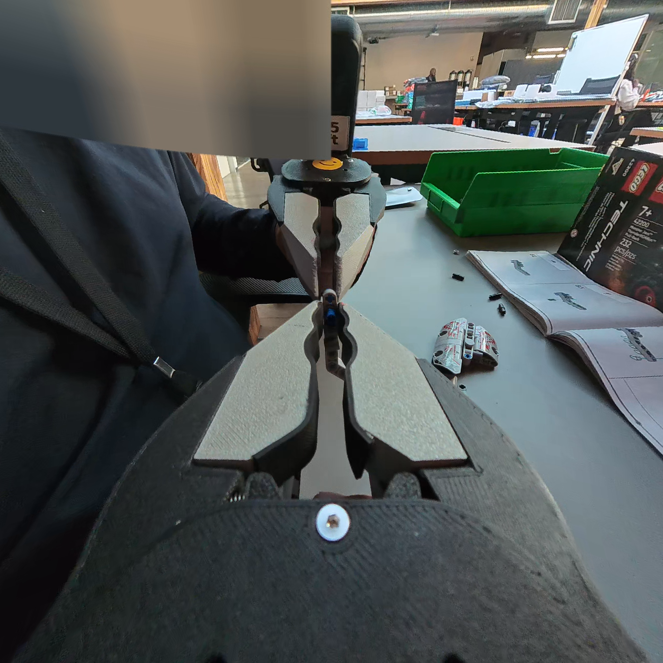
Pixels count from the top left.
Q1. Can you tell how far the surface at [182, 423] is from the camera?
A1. about 2.8 in

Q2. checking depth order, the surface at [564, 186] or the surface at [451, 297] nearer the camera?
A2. the surface at [451, 297]

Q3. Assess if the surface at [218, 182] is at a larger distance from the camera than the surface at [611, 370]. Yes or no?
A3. yes

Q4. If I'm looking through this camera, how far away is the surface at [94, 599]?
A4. about 1.7 in

